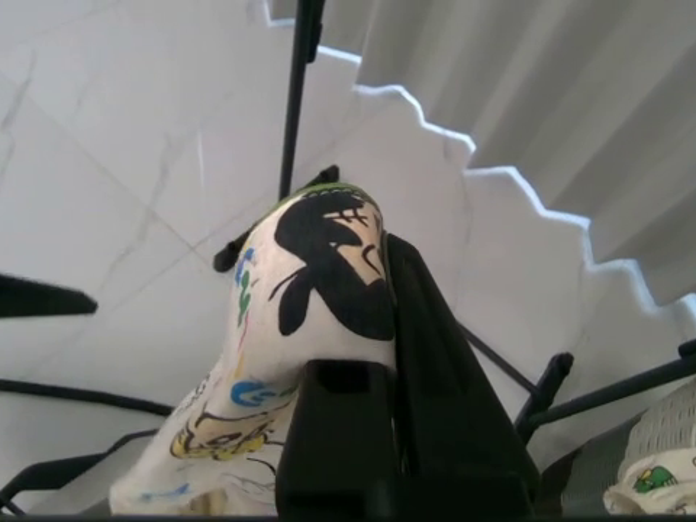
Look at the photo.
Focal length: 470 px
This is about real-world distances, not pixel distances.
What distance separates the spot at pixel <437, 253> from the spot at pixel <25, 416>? Going straight from the spot at pixel <437, 253> to the spot at pixel <25, 416> covers 94.0 cm.
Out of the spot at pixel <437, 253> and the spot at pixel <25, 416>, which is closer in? Between the spot at pixel <437, 253> and the spot at pixel <25, 416>, the lens is nearest to the spot at pixel <25, 416>.
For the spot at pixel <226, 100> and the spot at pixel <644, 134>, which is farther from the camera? Of the spot at pixel <226, 100> and the spot at pixel <644, 134>, the one farther from the camera is the spot at pixel <226, 100>.
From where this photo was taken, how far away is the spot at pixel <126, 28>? In camera coordinates, the spot at pixel <126, 28> has a depth of 135.1 cm.
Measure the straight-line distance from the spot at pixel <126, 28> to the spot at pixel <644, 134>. The actual distance between the spot at pixel <126, 28> and the spot at pixel <644, 134> is close to 140.9 cm.
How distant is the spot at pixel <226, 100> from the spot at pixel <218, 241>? Taking depth into account, the spot at pixel <218, 241> and the spot at pixel <226, 100> are 45.7 cm apart.
